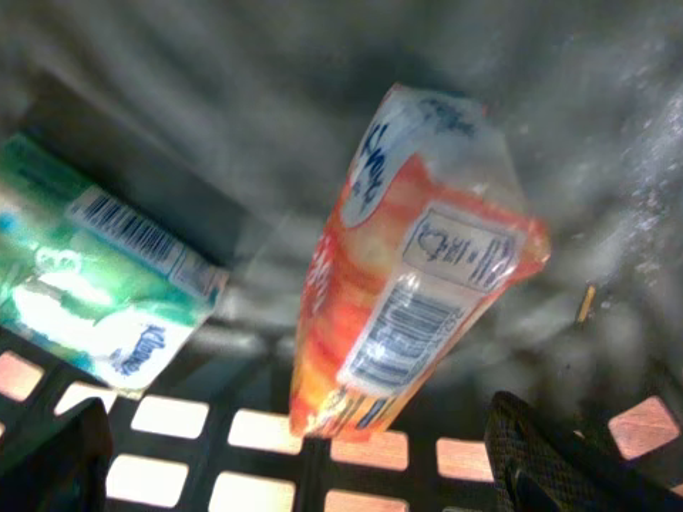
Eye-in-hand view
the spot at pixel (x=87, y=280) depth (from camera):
12.5 cm
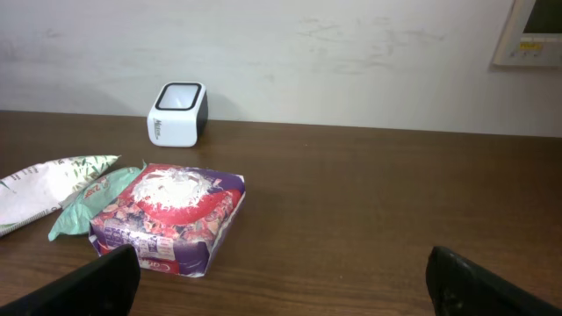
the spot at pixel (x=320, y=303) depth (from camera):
26.5 cm
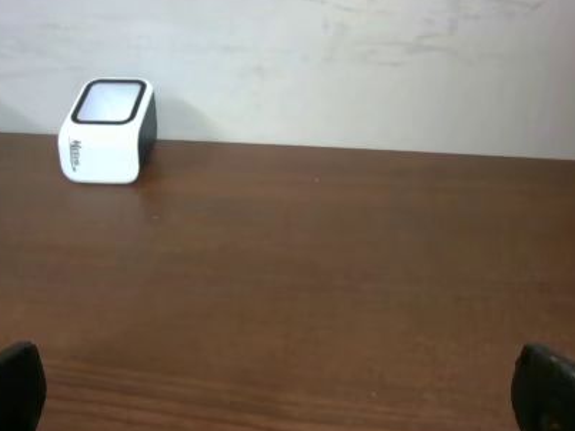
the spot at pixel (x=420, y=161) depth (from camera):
59.8 cm
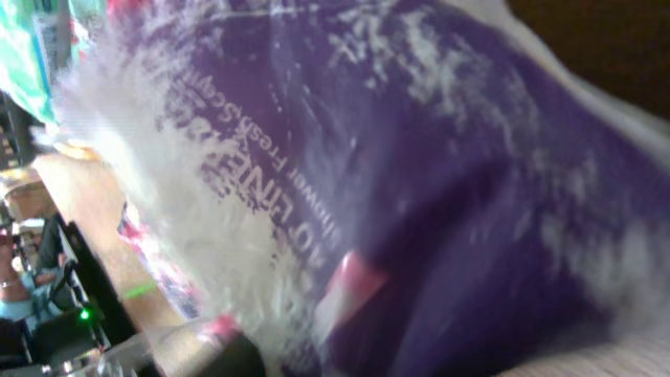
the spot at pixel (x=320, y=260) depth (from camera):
7.1 cm
